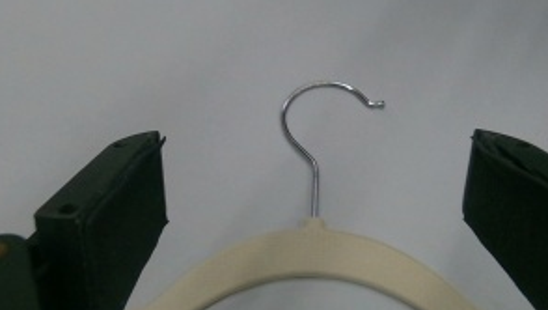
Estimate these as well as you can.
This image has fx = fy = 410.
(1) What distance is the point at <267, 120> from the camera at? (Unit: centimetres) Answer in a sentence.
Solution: Looking through the camera, the point at <267, 120> is about 20.1 centimetres away.
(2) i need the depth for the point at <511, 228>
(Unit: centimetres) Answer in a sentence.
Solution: From where the picture was taken, the point at <511, 228> is about 8.3 centimetres away.
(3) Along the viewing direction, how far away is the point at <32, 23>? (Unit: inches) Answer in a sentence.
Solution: From the lens, the point at <32, 23> is about 9.3 inches away.
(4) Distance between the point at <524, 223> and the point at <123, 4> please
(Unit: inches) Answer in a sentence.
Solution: The Euclidean distance from the point at <524, 223> to the point at <123, 4> measures 9.5 inches.
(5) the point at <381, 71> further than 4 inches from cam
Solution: Yes
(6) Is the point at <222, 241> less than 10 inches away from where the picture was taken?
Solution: Yes
